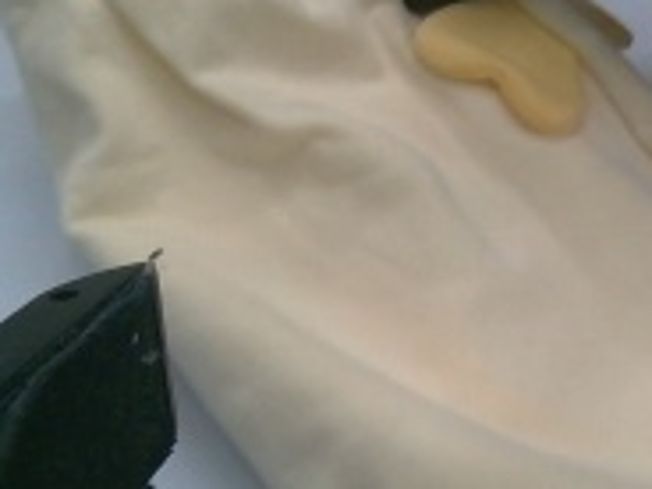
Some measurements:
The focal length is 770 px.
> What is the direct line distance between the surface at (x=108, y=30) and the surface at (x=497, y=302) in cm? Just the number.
10.7
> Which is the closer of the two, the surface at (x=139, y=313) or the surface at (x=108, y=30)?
surface at (x=139, y=313)
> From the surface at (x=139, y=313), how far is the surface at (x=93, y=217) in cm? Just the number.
9.2
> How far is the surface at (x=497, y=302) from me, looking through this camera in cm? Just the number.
17.5
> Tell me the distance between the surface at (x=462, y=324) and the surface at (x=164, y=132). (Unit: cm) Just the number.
7.9
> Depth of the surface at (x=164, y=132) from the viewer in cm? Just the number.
18.3
